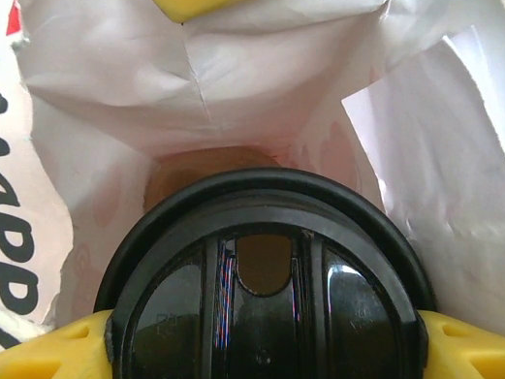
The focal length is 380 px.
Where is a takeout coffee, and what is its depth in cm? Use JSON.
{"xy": [264, 293], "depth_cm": 8.6}
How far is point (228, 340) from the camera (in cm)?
8.3
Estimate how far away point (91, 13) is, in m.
0.09
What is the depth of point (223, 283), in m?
0.08
